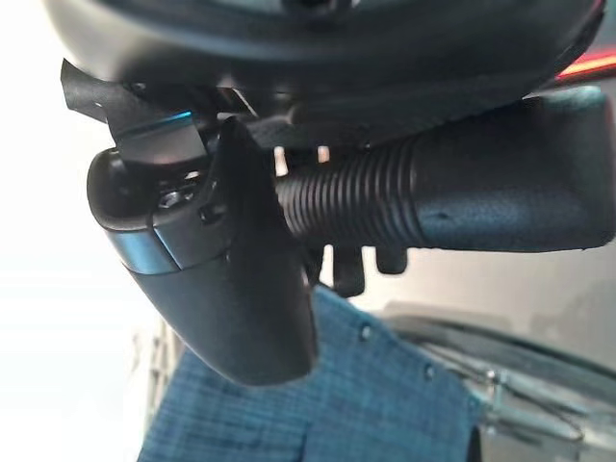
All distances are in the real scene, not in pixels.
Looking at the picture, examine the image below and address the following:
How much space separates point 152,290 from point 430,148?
0.226 feet

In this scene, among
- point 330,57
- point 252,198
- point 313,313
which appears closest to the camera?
point 330,57

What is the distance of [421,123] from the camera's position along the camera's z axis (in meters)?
0.062

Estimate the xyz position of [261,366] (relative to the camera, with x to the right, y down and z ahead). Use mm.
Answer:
(-14, 38, 88)

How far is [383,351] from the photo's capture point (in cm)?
24.1

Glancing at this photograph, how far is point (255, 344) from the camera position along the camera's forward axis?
82mm

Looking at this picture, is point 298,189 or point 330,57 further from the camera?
point 298,189

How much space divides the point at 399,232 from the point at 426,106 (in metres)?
0.026

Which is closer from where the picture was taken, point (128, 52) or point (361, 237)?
point (128, 52)

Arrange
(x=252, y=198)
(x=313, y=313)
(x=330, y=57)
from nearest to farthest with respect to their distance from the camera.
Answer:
(x=330, y=57) < (x=252, y=198) < (x=313, y=313)

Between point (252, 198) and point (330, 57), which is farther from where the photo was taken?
point (252, 198)

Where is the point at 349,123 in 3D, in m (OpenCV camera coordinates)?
(0.009, -0.025, 0.062)

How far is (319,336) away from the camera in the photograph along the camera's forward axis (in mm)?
203

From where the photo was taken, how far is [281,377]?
3.63 inches

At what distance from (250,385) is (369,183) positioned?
0.072 metres

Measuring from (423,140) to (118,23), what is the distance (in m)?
0.056

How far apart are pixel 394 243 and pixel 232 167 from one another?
4.2cm

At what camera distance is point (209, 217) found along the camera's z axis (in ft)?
0.193

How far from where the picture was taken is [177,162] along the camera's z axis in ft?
0.197

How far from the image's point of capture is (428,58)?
0.045 meters

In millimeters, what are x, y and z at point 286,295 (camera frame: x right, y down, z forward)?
(-6, 15, 80)

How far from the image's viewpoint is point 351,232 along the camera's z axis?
0.249 ft

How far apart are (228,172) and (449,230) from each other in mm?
48
